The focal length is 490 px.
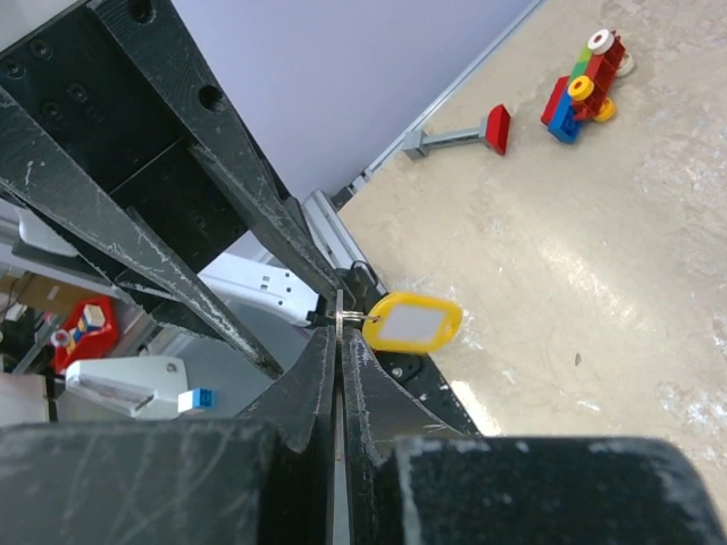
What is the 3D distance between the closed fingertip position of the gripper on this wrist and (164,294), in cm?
8.1

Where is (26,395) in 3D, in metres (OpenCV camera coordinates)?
(-1.966, 0.719, 2.767)

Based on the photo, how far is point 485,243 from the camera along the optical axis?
671 millimetres

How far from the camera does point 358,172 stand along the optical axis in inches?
35.28

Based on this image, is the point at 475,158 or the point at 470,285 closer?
the point at 470,285

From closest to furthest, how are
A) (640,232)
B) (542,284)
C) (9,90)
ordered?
(9,90), (640,232), (542,284)

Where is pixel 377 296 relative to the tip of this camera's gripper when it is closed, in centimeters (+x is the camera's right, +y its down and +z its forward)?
(2.8, 0.7, 56.7)

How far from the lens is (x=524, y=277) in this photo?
62.4cm

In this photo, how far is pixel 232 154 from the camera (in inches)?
6.27

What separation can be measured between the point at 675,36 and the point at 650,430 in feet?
1.541

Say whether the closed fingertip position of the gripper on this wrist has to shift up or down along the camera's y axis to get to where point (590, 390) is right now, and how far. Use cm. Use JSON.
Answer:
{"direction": "down", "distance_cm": 9.9}

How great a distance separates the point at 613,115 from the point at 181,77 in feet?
2.005

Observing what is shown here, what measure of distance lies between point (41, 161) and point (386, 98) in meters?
0.728

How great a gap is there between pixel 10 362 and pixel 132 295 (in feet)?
5.443

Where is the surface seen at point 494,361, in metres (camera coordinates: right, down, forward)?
(0.160, 0.109, 0.608)

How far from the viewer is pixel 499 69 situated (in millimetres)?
754

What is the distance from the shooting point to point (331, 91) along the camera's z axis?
0.766 meters

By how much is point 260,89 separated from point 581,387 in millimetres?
581

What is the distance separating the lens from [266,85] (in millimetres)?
719

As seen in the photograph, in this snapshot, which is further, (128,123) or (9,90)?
(128,123)

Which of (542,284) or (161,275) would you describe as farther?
(542,284)

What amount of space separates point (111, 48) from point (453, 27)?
2.378 ft

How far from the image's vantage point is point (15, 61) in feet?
0.475

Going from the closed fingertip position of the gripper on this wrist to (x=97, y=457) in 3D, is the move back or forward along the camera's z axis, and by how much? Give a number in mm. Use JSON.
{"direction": "back", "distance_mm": 116}

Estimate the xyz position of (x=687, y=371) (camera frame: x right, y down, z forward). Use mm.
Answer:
(320, 98, 494)

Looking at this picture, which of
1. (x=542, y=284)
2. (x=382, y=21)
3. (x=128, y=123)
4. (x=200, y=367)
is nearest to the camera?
(x=128, y=123)

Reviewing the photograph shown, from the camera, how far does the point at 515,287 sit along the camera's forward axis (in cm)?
62.6
